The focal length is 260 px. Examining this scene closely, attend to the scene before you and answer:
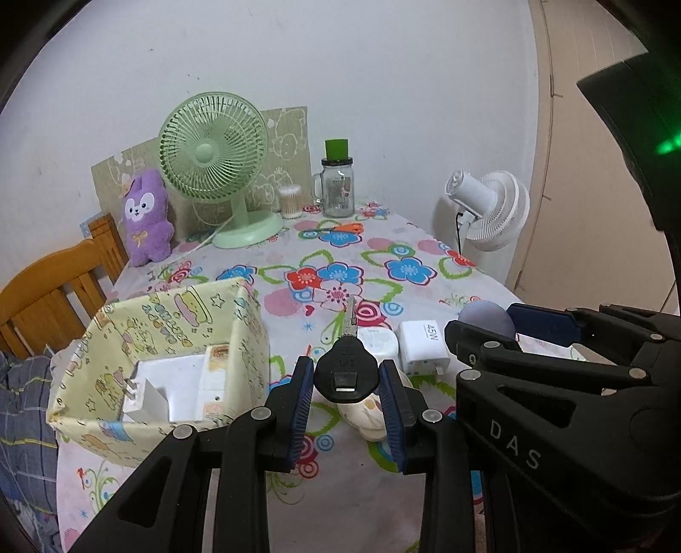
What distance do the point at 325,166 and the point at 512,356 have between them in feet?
1.85

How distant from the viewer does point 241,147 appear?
36.7 cm

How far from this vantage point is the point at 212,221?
0.61 m

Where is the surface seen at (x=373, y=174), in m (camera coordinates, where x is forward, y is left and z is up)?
(0.715, -0.089, 0.365)

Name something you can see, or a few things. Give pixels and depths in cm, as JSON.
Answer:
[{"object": "black-headed key", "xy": [345, 376], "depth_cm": 11.4}]

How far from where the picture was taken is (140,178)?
17.42 inches

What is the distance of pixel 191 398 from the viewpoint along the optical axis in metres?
0.23

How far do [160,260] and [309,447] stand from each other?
0.54m

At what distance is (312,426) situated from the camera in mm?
216

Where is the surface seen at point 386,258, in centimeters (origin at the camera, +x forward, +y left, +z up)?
(44.2, -7.4, 6.7)

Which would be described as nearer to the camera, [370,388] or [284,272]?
[370,388]

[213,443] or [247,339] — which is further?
[247,339]

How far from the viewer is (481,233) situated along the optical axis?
0.72 metres

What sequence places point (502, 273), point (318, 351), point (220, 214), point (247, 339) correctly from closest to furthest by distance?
point (247, 339) < point (318, 351) < point (220, 214) < point (502, 273)

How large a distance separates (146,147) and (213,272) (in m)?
0.40

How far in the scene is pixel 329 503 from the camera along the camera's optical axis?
15.8 centimetres

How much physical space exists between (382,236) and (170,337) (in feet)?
1.37

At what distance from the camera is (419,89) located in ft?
1.92
